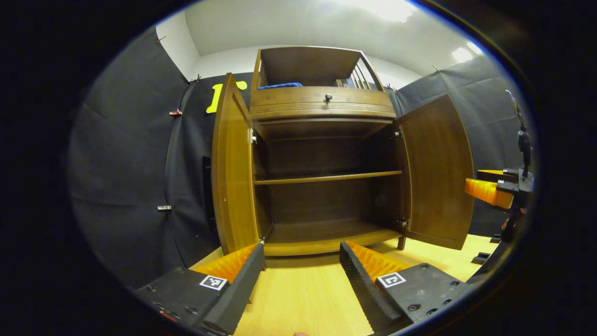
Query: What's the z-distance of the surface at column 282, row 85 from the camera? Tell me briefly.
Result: I'd say 23.2 inches.
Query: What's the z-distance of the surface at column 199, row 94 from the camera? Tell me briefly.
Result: I'd say 36.8 inches.
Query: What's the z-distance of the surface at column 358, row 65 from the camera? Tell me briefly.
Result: I'd say 28.9 inches.
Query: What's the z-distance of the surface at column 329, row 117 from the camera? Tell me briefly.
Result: I'd say 21.4 inches.
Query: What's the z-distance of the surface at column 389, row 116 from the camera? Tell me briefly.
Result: I'd say 21.0 inches.
